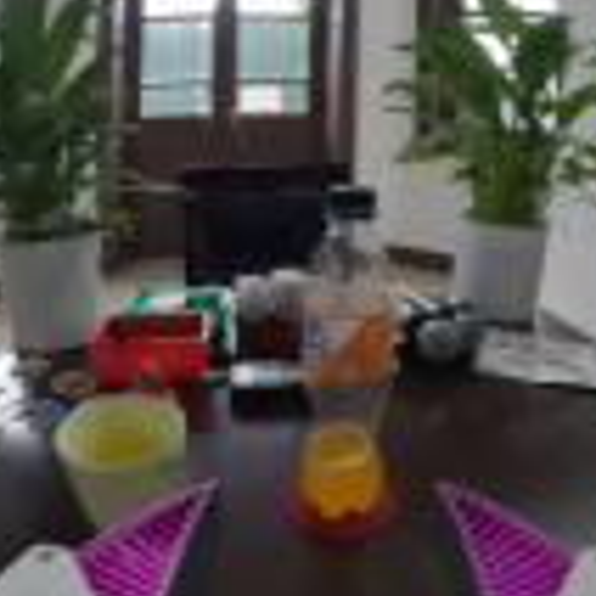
Query: Which of the spot at <435, 87> and the spot at <334, 19> is at the front, depth-wise?
[A] the spot at <334, 19>
[B] the spot at <435, 87>
Result: [B] the spot at <435, 87>
Query: what depth is the spot at <475, 402> at
[A] 262 mm
[B] 529 mm
[C] 130 mm
Result: [B] 529 mm
Query: Where along the depth axis is the spot at <42, 160>, counting from the camera?
[A] 549 mm
[B] 178 mm
[C] 377 mm
[D] 259 mm
Result: [A] 549 mm
Query: Find the distance between the spot at <261, 565> and the camera.
[A] 315 mm
[B] 671 mm
[C] 1429 mm
[D] 3044 mm
Result: [A] 315 mm
Query: So how far away from us is the spot at <430, 42> in this picture?
[A] 456 mm
[B] 660 mm
Result: [B] 660 mm
Query: Determine the distance from the spot at <435, 87> to the spot at <475, 402>.
[A] 285 mm
[B] 564 mm
Result: [B] 564 mm
